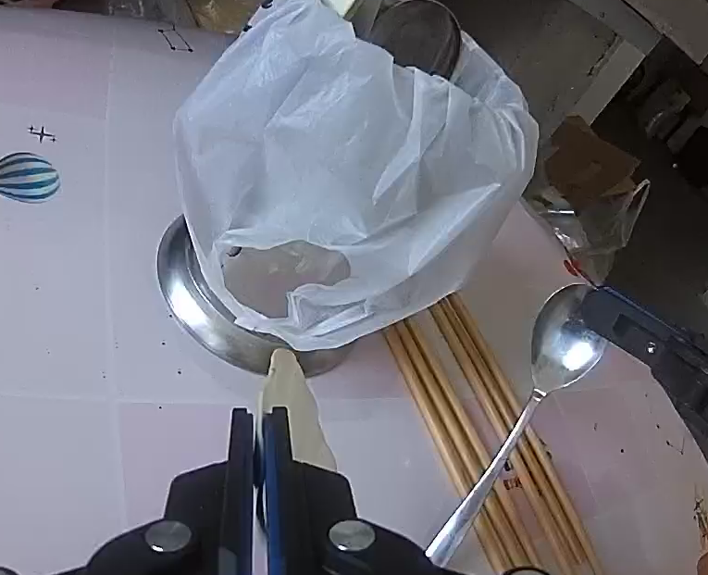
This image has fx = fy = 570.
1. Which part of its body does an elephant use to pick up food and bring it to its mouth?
An elephant uses its trunk.
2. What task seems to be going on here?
Two grippers seem to be handling tableware, one holding a spoon and the other a pale, tapered item.
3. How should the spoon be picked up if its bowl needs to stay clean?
Grip it by the handle.
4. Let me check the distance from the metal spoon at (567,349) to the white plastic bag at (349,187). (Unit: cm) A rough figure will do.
15 centimeters.
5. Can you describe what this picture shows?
A pale pink patterned surface holds a white plastic bag, a round metal dish, wooden chopsticks and a metal spoon, with dark grippers reaching in.
